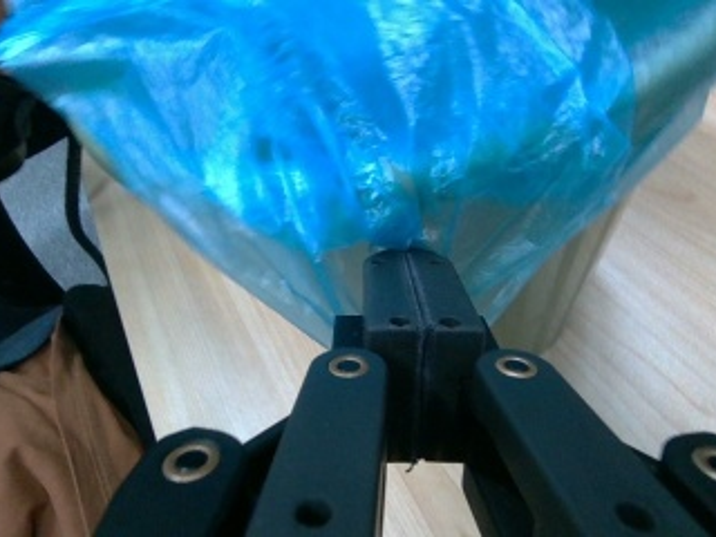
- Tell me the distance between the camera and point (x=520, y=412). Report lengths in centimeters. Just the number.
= 6.1
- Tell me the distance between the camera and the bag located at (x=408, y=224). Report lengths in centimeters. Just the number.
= 11.2
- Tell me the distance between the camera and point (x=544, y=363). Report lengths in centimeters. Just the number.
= 7.2
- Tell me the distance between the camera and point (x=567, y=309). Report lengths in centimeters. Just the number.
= 23.6
